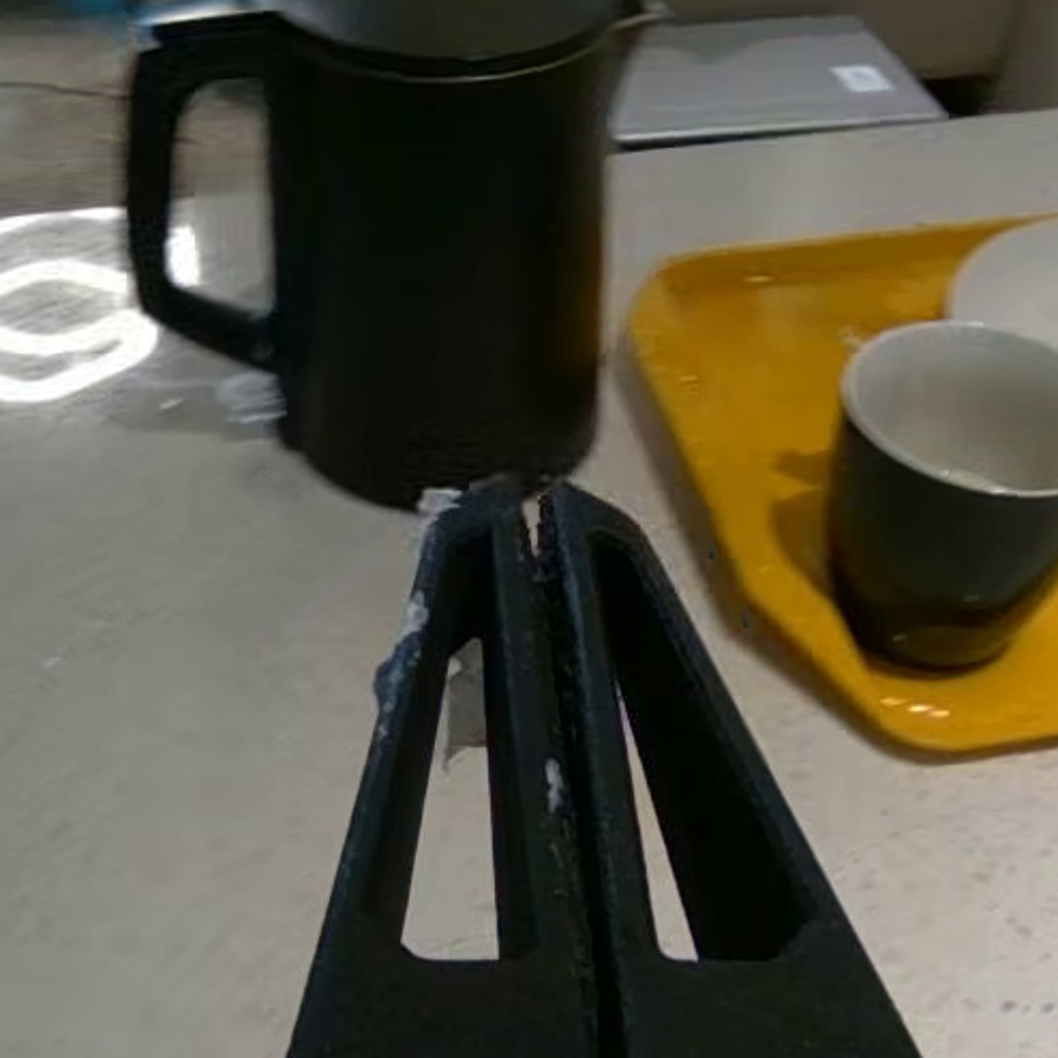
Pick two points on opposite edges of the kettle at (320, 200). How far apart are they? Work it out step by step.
True size ≈ 18.2 cm
Edge pixels: (123, 174), (604, 239)
Size in the image = √((604 − 123)² + (239 − 174)²) = 485 px
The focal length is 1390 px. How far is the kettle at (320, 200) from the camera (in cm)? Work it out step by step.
Depth = focal length × true size / size in the image = 1390 × 18.2 / 485 = 52.2 cm
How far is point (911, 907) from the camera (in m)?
0.430
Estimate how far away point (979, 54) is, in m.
2.250
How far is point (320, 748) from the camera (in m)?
0.479
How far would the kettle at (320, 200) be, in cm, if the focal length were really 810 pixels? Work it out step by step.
Depth = focal length × true size / size in the image = 810 × 18.2 / 485 = 30.4 cm
